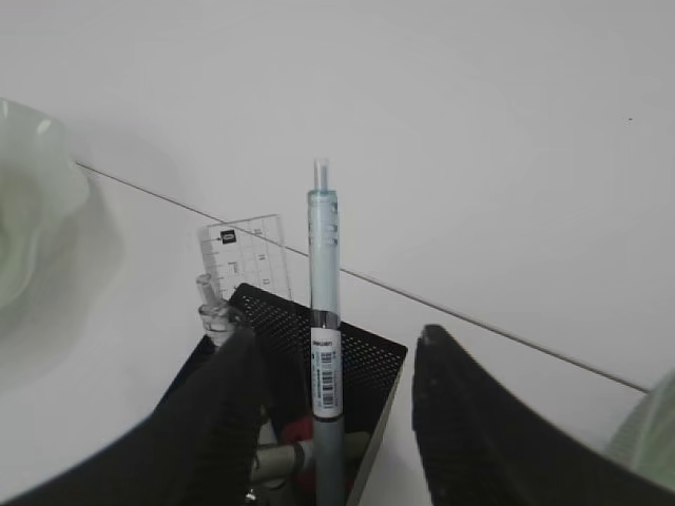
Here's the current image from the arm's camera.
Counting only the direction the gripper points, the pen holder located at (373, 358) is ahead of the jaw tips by 0.066 meters.
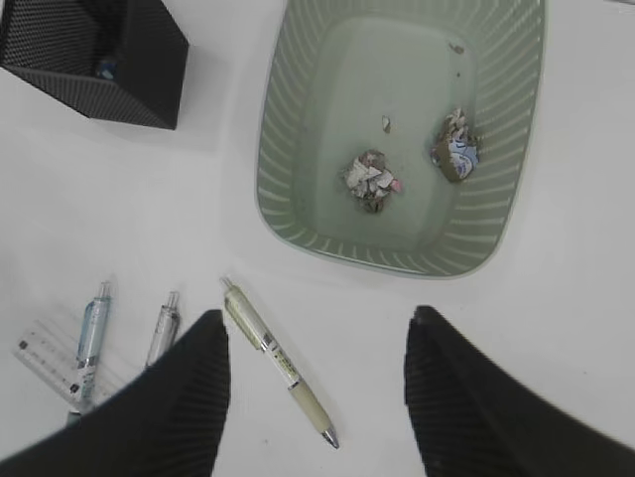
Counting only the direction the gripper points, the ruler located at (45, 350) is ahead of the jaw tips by 0.201 meters.
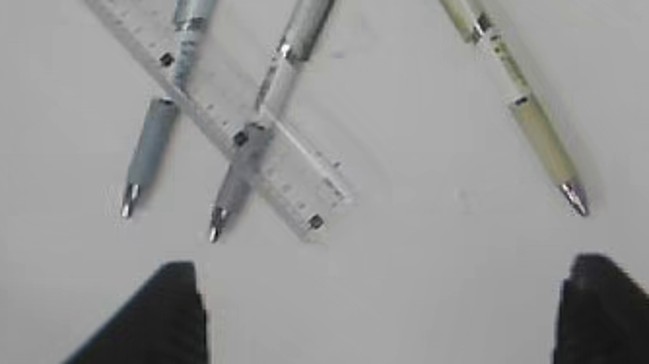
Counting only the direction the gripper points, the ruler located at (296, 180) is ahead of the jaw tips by 0.270 meters.
